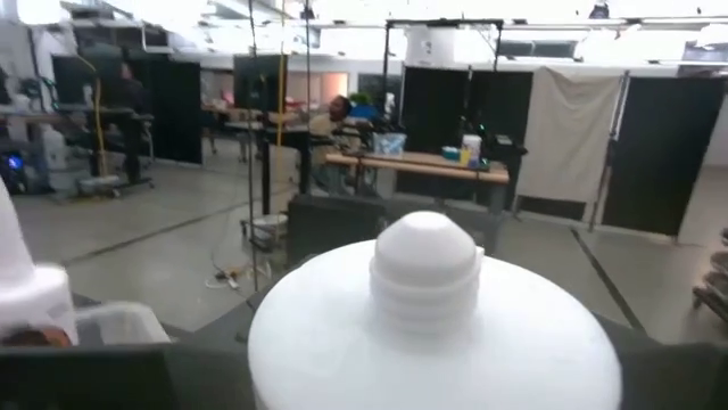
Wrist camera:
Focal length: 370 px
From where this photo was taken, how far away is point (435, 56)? I'd estimate 465.0 centimetres.
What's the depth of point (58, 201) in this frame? Depth: 376.2 centimetres.
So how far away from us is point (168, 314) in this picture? 204.1 centimetres from the camera.
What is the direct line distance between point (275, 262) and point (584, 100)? Straight line: 381.0 centimetres.
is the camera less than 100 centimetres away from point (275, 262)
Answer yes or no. No
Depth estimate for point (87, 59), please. I'd say 406.0 centimetres.
